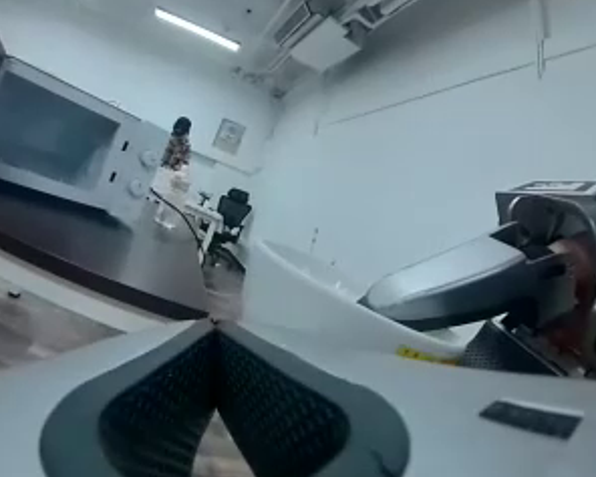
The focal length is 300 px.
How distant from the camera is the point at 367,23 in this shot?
2.265 metres

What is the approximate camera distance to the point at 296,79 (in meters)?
4.322

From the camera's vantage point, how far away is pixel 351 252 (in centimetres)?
248.3

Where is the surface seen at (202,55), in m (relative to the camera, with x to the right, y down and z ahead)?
(-1.420, -2.872, 4.032)

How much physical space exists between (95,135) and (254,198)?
13.477 feet

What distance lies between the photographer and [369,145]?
2.602 m

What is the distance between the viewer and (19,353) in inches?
35.43

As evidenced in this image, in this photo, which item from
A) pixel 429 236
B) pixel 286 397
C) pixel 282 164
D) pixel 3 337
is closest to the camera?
pixel 286 397

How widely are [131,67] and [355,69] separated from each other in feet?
10.723

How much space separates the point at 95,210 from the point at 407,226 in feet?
6.179

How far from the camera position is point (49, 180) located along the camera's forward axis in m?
0.488

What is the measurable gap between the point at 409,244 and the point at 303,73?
330.6 centimetres

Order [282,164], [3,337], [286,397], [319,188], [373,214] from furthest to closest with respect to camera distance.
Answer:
[282,164] → [319,188] → [373,214] → [3,337] → [286,397]

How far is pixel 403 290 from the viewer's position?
0.478ft

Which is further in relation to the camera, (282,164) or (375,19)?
(282,164)

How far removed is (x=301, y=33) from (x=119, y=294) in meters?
3.341

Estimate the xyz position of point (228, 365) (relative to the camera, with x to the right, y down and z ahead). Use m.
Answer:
(-0.022, 0.044, 0.102)

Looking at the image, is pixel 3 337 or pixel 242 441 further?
pixel 3 337

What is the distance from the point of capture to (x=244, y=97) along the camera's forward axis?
448.0 centimetres

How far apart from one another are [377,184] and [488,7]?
1541 mm

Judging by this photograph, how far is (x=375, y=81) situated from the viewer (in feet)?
8.882

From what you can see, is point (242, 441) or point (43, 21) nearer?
point (242, 441)

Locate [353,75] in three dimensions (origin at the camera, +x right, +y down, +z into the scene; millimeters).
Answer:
(674, -1741, 3070)
